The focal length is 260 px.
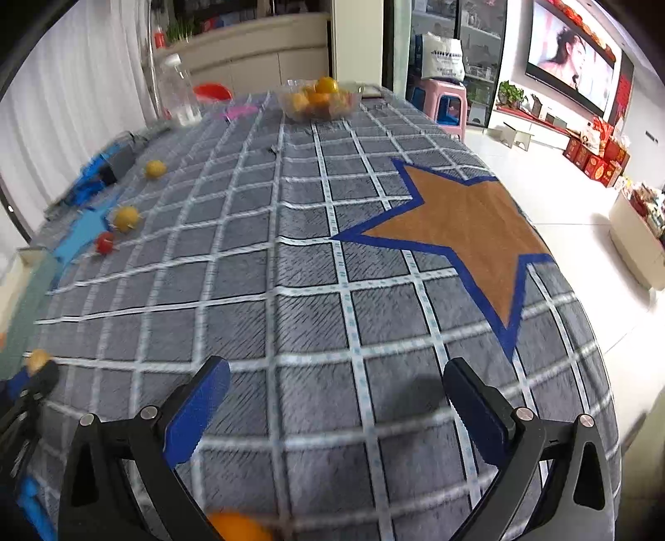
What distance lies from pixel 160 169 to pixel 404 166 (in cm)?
28.3

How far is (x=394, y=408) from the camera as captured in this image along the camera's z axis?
0.10 m

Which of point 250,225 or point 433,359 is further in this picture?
point 250,225

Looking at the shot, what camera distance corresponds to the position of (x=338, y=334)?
0.415ft

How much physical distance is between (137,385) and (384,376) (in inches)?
5.40

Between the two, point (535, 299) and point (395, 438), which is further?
point (535, 299)

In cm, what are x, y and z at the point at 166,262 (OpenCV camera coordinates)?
(-12.3, -1.6, 15.9)

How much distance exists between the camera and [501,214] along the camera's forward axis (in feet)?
0.56

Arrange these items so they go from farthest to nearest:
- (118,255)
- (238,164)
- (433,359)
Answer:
(238,164) → (118,255) → (433,359)

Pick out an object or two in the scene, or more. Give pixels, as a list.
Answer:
- orange [236, 527]

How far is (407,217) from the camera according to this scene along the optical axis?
0.18 m

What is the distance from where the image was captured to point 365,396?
0.11 m

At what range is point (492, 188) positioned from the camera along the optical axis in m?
0.19

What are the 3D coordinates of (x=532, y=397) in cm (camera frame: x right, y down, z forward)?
(10.4, 5.9, 9.6)

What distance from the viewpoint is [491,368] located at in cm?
11.0

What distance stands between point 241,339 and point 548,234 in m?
1.44

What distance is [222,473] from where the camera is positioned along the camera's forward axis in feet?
0.28

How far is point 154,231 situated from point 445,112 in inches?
72.80
